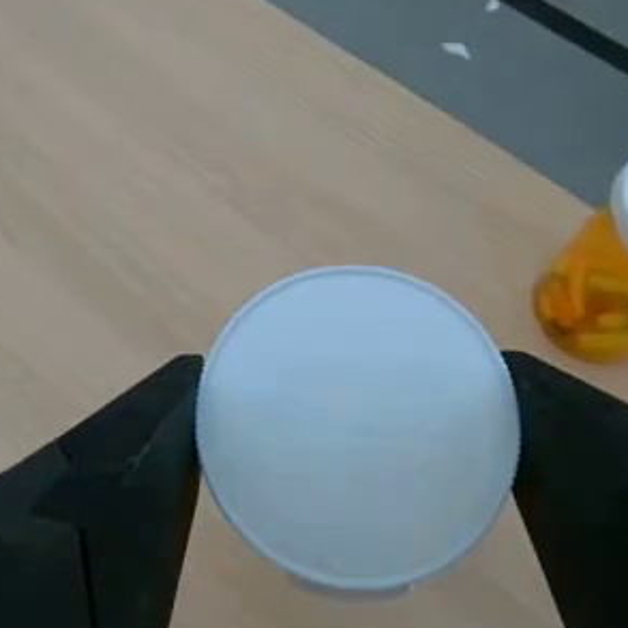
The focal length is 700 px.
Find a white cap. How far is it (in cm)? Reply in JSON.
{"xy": [356, 423], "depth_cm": 9.6}
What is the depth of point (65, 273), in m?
0.223
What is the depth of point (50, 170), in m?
0.240
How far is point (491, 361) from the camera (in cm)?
10.0
